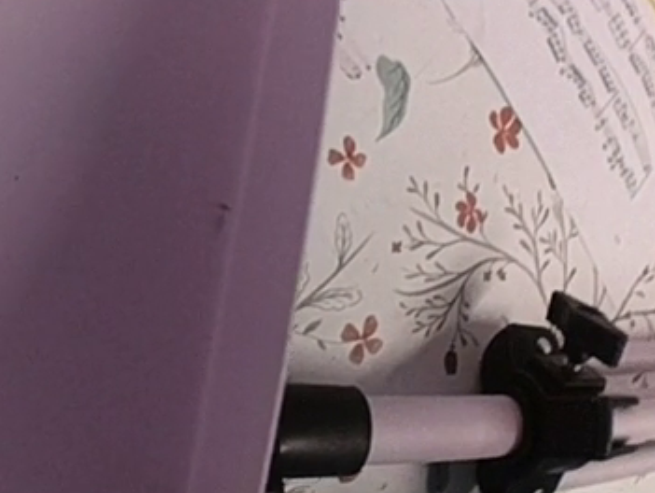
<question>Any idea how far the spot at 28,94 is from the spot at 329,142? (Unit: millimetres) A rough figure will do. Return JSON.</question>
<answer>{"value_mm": 105}</answer>
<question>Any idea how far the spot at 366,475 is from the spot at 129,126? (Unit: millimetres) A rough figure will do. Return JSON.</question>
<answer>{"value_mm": 138}</answer>
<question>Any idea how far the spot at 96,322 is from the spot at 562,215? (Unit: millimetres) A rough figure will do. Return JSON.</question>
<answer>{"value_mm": 190}</answer>
